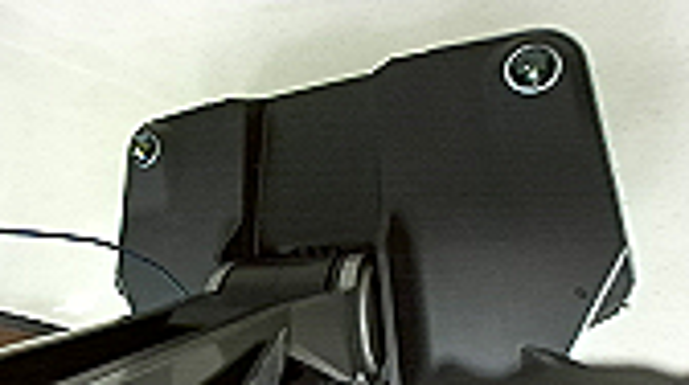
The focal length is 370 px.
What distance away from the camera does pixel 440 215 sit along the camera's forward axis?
0.399 m

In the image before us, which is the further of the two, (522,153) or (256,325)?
(522,153)

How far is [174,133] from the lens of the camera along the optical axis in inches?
22.10

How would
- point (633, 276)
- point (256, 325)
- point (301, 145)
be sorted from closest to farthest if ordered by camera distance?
point (256, 325) → point (633, 276) → point (301, 145)

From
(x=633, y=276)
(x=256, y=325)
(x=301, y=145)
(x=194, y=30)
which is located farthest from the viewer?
(x=194, y=30)

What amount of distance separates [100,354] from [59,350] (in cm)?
2.5

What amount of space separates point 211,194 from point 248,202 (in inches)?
2.30

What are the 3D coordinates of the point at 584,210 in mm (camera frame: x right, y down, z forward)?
(236, 18, 363)

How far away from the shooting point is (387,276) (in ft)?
1.198

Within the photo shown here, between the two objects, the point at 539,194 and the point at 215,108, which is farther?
the point at 215,108

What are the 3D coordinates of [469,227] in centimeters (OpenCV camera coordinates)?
(13.2, 3.7, 39.0)

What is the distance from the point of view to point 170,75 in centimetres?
91.4

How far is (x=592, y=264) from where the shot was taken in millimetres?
354

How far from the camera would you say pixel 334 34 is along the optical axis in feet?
2.550

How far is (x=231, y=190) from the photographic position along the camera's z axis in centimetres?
50.5

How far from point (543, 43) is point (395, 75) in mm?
158

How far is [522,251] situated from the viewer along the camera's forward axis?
1.230 feet

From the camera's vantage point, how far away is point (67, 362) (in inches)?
7.76

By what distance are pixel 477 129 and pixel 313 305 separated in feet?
0.844

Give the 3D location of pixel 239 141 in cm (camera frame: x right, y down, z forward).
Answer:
(-14.5, -7.1, 51.7)

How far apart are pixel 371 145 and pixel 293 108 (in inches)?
5.73

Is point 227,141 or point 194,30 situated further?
point 194,30

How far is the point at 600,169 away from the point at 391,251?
0.725ft
